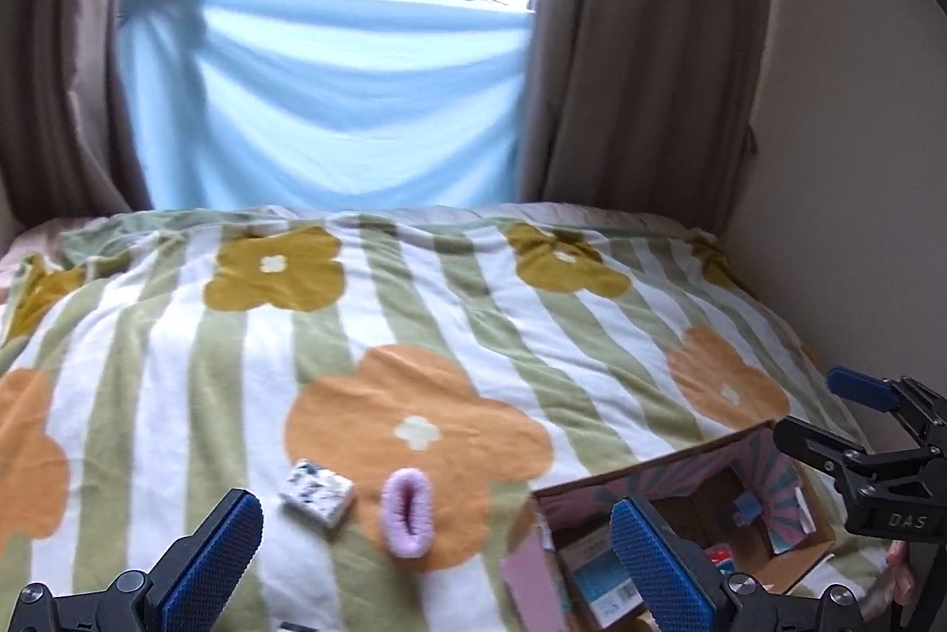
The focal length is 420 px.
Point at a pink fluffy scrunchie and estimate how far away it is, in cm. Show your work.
Pixel: (405, 495)
Opposite edges: (380, 515), (432, 512)
Apparent size = √((432 − 380)² + (515 − 512)²) = 52 px
Physical size ≈ 4.4 cm
Depth = focal length × physical size / apparent size = 420 × 4.4 / 52 = 35.5 cm
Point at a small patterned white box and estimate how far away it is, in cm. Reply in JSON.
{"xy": [315, 492], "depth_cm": 36.5}
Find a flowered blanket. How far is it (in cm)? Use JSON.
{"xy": [169, 358], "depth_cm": 44.7}
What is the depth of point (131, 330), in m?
0.45
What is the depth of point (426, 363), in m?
0.53
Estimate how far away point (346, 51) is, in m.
0.79
